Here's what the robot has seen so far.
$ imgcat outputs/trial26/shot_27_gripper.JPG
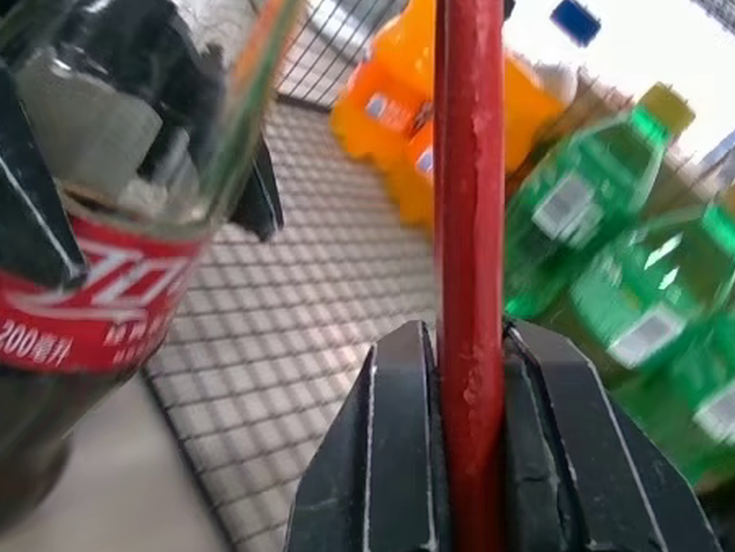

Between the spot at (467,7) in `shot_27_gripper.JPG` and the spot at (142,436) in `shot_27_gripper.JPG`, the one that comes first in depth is the spot at (467,7) in `shot_27_gripper.JPG`.
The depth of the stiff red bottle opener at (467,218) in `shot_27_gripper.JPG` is 3 in.
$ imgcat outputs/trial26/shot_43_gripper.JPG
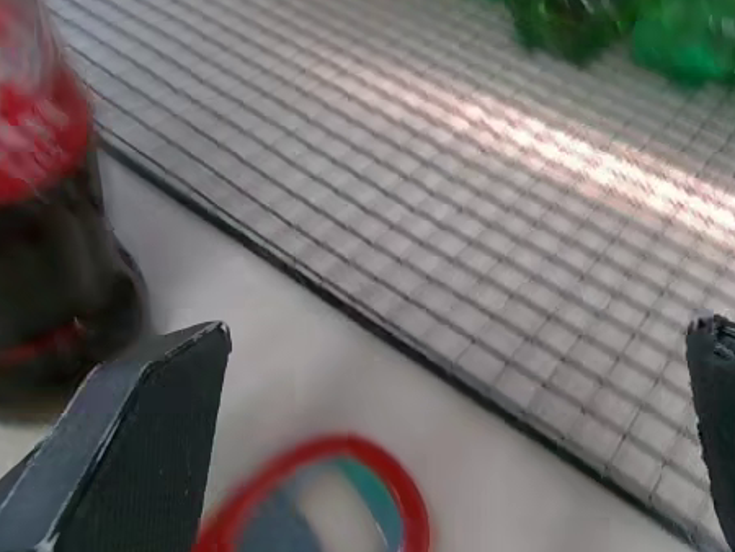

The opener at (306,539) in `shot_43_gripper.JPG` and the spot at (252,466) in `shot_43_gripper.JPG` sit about 1 in from each other.
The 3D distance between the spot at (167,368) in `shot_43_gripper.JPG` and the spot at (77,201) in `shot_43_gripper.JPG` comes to 3 in.
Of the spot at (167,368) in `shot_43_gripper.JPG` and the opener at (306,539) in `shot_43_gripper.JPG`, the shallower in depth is the spot at (167,368) in `shot_43_gripper.JPG`.
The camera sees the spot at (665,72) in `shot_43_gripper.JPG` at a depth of 13 in.
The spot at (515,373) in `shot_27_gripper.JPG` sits 3 in from the camera.
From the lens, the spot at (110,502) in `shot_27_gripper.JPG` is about 8 in away.
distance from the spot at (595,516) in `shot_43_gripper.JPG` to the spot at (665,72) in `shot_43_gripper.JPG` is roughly 10 in
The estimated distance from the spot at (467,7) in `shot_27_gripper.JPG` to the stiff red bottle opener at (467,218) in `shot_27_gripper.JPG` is 1 in.
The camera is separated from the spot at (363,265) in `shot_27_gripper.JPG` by 15 in.
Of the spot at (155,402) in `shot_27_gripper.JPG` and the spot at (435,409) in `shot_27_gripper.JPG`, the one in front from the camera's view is the spot at (435,409) in `shot_27_gripper.JPG`.
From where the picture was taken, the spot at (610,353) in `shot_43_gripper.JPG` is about 8 in away.
